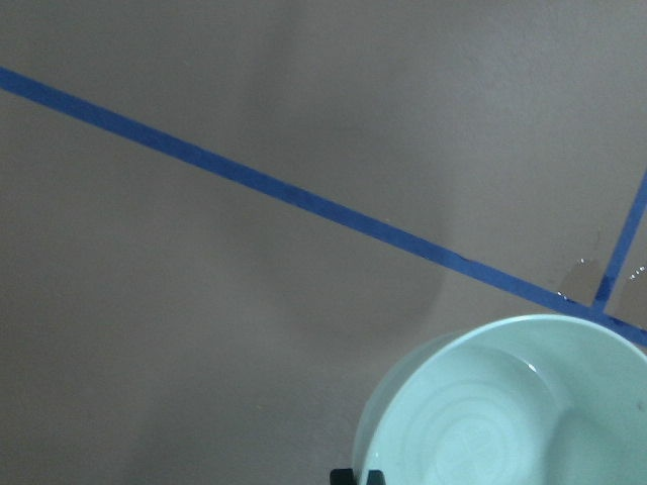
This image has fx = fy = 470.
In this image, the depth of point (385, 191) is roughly 10.3 inches.
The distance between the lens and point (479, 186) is 10.6 inches.
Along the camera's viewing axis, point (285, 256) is 10.1 inches out.
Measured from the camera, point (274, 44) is 9.6 inches away.
